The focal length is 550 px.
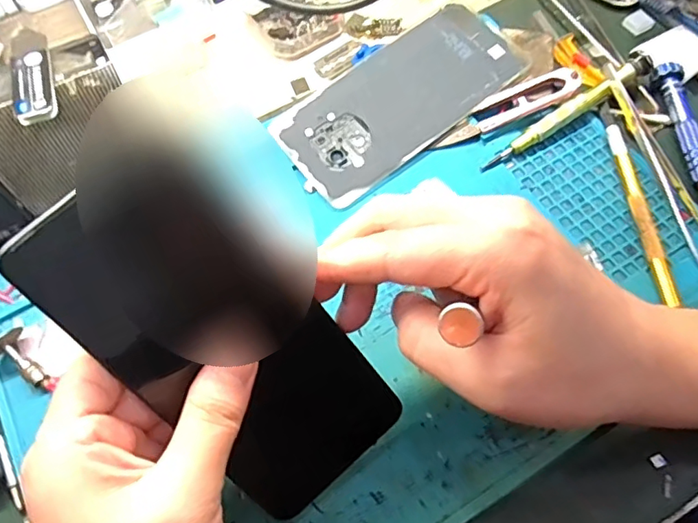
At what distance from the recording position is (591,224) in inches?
12.36

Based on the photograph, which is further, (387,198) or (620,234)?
(620,234)

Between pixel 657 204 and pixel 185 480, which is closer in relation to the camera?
pixel 185 480

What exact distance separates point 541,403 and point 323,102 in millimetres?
227

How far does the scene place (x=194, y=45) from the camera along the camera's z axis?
14.76 inches

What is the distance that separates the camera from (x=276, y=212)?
314mm

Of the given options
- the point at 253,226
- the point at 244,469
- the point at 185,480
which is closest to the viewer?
the point at 185,480

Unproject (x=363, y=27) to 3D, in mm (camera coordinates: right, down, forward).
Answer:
(11, -170, 390)

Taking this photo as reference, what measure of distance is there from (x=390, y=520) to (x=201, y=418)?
10.9 centimetres

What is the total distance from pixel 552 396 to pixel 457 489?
3.60 inches

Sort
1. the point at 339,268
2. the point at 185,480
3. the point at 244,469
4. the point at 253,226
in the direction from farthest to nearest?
1. the point at 253,226
2. the point at 244,469
3. the point at 339,268
4. the point at 185,480

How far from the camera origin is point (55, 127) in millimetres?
279

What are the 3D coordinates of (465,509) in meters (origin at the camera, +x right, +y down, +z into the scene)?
(0.052, 0.111, 0.253)

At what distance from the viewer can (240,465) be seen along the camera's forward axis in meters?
0.24

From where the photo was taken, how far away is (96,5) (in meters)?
0.40

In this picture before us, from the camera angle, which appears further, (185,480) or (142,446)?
(142,446)

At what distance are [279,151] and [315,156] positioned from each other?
0.02 m

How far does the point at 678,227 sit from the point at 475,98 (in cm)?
13.5

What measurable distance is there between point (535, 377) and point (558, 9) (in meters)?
0.30

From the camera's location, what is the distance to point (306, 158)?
0.33 meters

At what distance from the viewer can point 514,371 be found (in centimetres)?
18.6

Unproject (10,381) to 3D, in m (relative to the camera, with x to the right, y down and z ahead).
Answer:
(-0.179, 0.064, 0.283)

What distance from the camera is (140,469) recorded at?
18.9 centimetres
